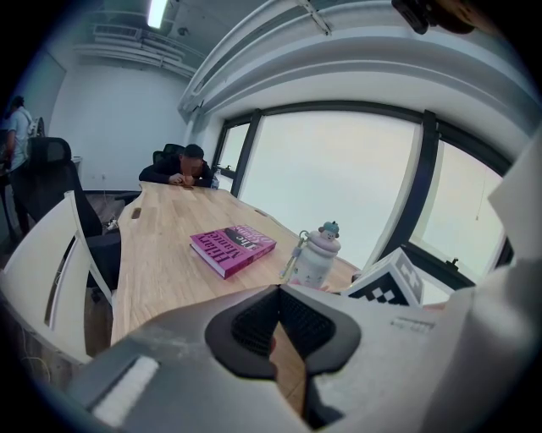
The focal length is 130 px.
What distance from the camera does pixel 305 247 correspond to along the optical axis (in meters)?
0.24

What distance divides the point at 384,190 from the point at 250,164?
141.0 centimetres

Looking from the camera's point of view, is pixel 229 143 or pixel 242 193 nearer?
pixel 242 193

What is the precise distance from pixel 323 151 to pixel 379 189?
514 mm

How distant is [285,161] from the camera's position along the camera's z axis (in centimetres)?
116.9

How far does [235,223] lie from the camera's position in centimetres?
57.4

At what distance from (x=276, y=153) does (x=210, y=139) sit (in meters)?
1.41

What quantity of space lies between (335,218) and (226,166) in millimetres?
1796

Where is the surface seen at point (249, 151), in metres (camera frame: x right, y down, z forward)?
(-0.305, -0.841, 1.445)

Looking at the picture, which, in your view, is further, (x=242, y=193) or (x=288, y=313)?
(x=242, y=193)

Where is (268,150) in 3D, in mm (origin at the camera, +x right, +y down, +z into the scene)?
(-69, -778, 1311)

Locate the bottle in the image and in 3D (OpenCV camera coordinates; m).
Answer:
[318, 253], at (0.081, 0.061, 0.221)

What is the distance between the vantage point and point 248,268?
1.077ft

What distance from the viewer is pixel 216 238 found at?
0.36m

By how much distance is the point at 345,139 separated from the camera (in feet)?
2.61

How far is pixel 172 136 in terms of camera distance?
2002 millimetres

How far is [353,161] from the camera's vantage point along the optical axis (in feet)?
2.57

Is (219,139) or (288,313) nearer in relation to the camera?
(288,313)
